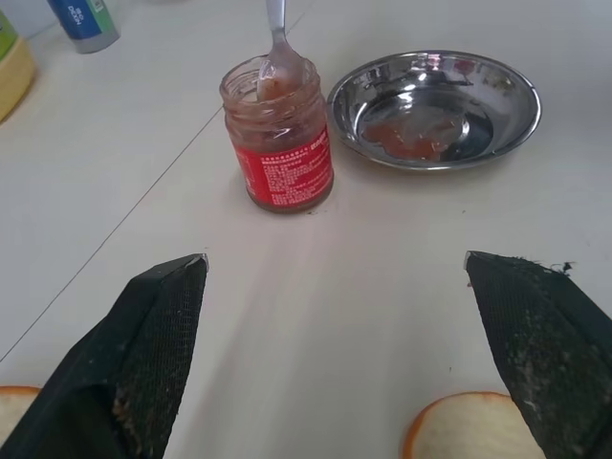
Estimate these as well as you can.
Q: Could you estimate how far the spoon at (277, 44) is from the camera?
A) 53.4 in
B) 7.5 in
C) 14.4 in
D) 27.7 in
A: B
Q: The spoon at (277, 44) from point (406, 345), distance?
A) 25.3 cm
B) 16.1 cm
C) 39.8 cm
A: B
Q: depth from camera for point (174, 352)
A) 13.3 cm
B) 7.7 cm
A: B
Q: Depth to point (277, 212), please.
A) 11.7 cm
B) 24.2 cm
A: B
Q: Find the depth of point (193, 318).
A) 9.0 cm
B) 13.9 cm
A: A
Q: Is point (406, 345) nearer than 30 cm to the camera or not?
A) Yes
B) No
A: A
